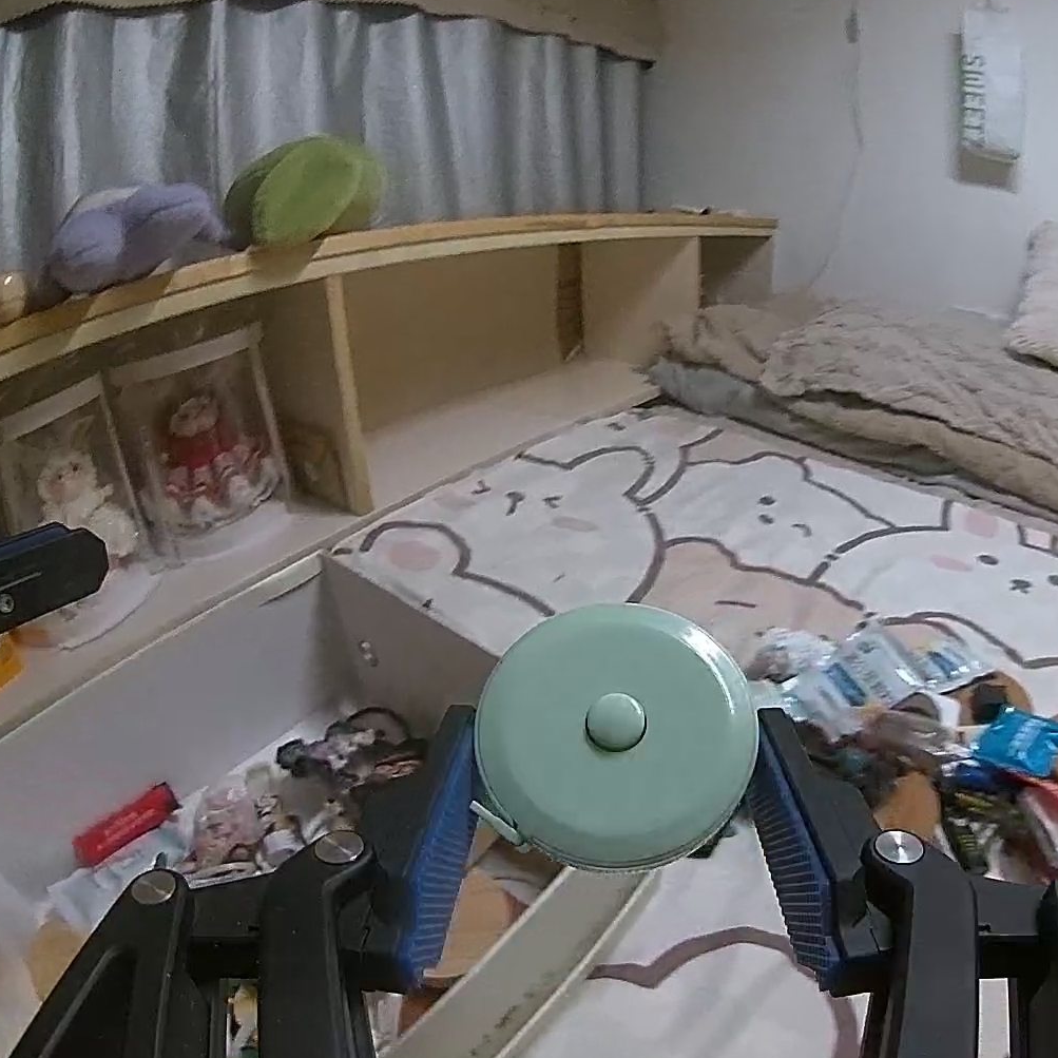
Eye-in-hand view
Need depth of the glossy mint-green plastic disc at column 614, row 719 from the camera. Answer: approx. 4.1 in
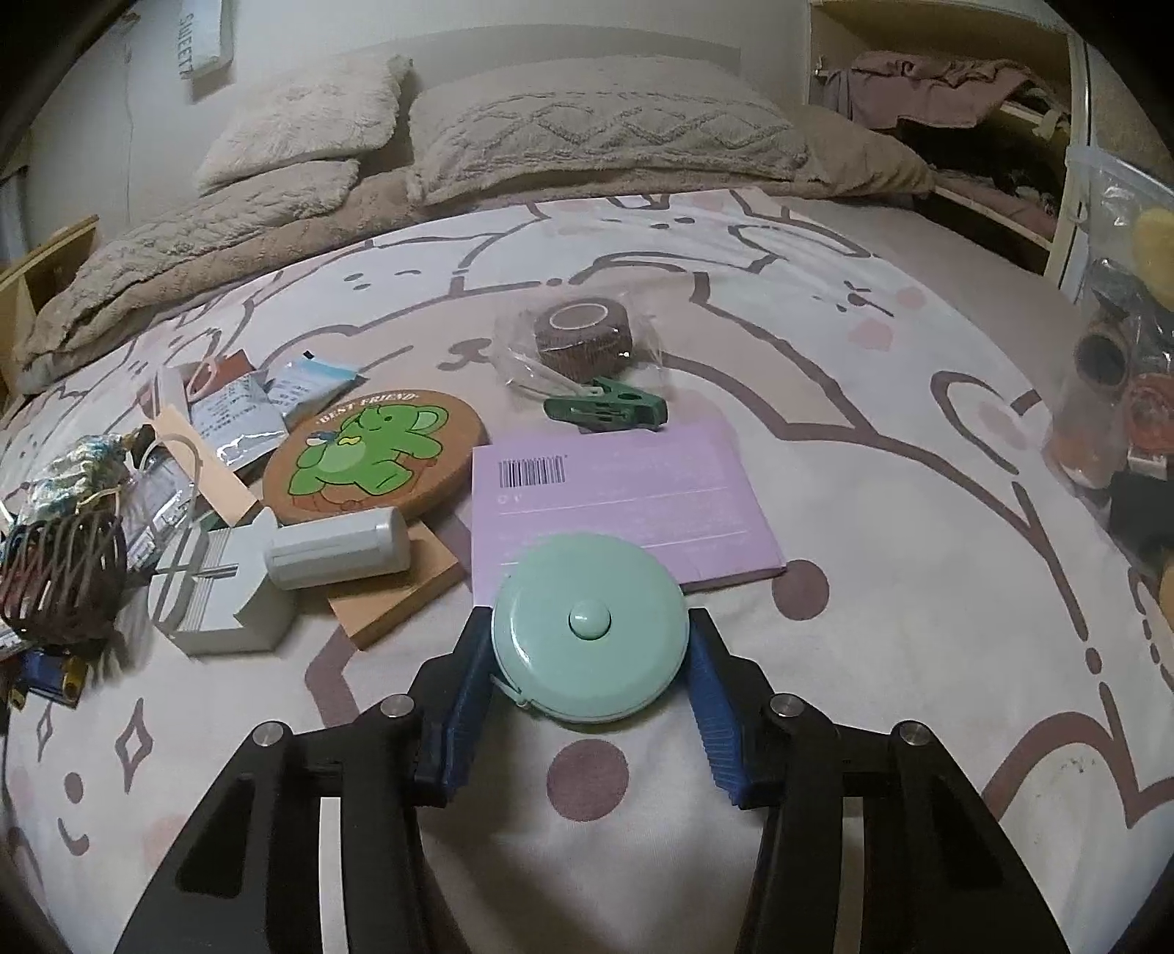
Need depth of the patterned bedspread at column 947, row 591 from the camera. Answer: approx. 4.6 in
